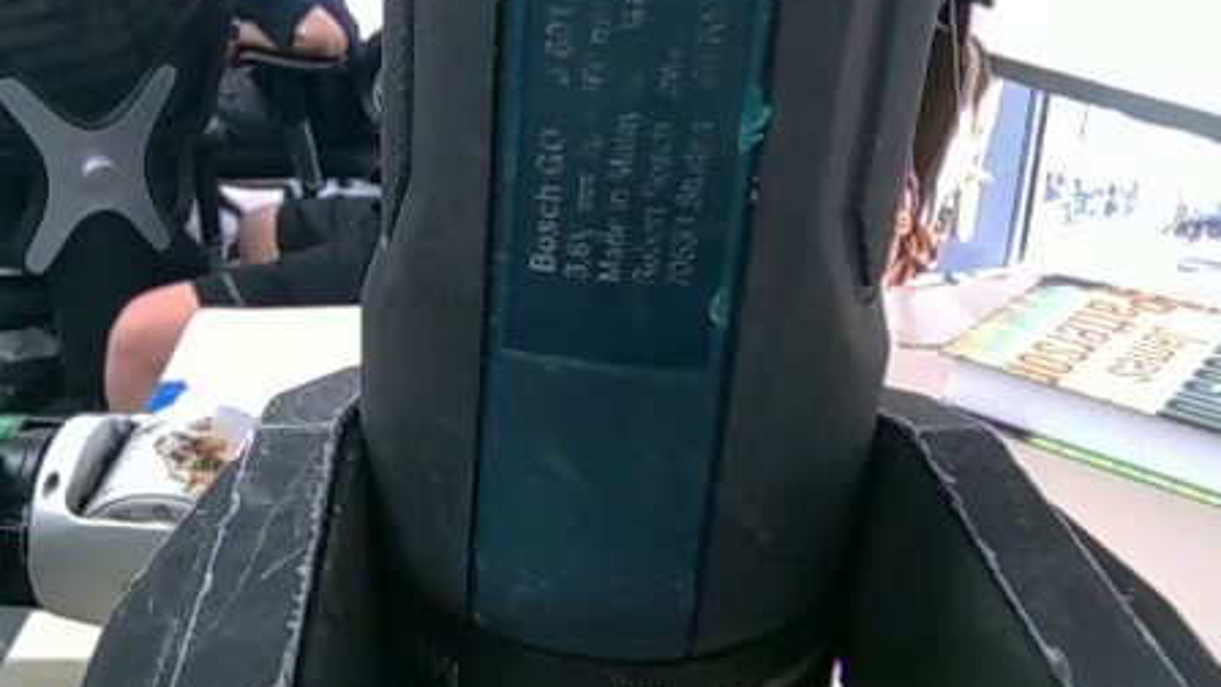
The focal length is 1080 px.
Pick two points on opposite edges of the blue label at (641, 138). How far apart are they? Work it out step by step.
Actual size ~ 1.5 cm
Opposite edges: (503, 131), (758, 145)
Size in the image = sqrt((758 - 503)**2 + (145 - 131)**2) = 255 px
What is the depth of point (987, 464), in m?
0.072
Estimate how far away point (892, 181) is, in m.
0.066
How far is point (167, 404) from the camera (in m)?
0.546
